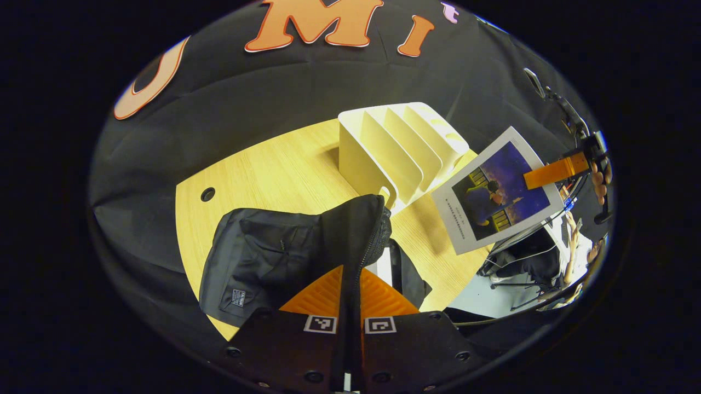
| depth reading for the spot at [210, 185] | 40 cm |
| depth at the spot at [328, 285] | 11 cm |
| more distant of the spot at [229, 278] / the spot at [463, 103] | The spot at [463, 103] |
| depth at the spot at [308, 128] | 57 cm |
